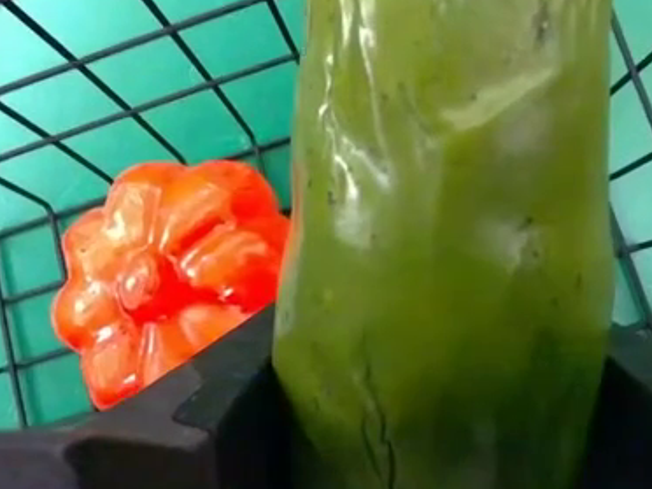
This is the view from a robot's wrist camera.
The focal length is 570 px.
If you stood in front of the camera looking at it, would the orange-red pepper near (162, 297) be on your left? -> no
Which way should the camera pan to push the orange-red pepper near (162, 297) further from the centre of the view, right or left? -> right
